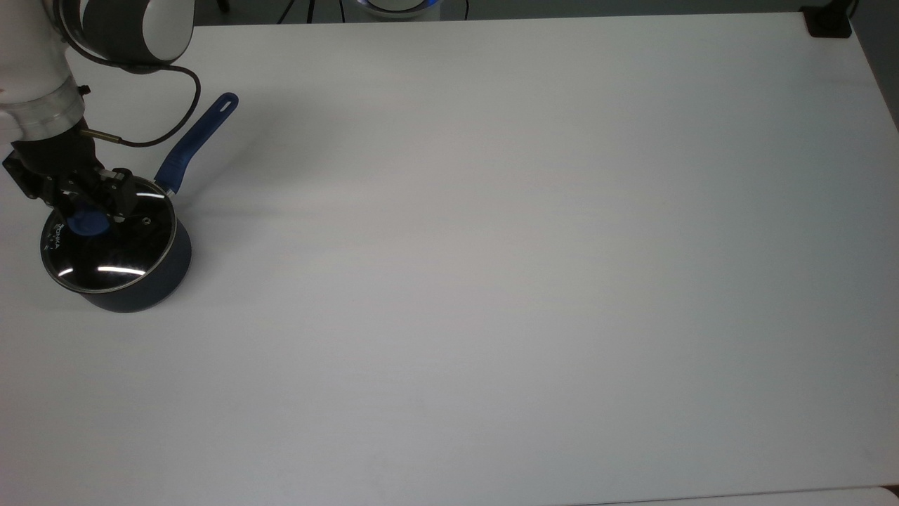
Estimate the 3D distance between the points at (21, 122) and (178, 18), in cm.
18.5
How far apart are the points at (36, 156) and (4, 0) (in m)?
0.173
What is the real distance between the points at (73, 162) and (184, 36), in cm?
19.5
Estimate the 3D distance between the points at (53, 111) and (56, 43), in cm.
6.5
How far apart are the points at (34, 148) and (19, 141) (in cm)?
1.6
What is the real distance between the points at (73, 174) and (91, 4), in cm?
21.9
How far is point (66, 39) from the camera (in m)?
0.621
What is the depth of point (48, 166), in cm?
65.9
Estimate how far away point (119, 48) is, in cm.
57.4
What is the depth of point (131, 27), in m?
0.564
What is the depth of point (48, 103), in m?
0.606
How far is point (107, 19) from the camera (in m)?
0.556
